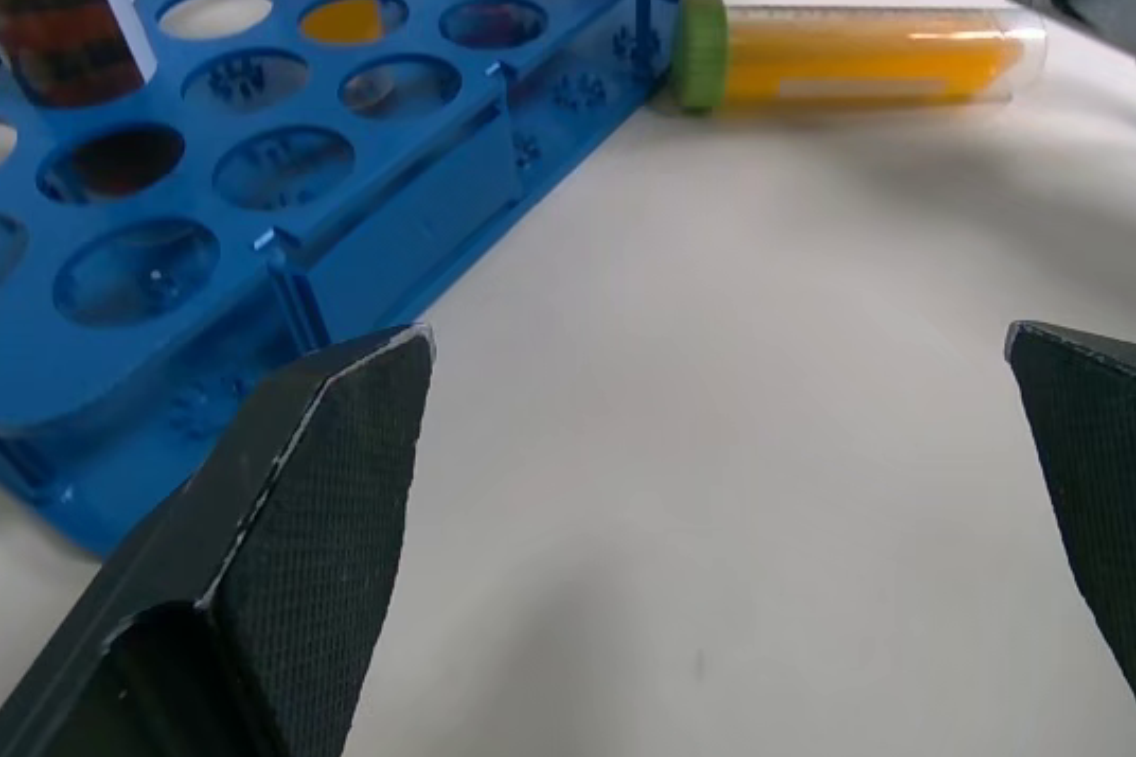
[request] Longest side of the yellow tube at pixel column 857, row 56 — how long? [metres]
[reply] 0.118 metres
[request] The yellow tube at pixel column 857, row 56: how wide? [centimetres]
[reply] 3.0 centimetres
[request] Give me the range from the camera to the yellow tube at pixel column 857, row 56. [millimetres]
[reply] 254 millimetres
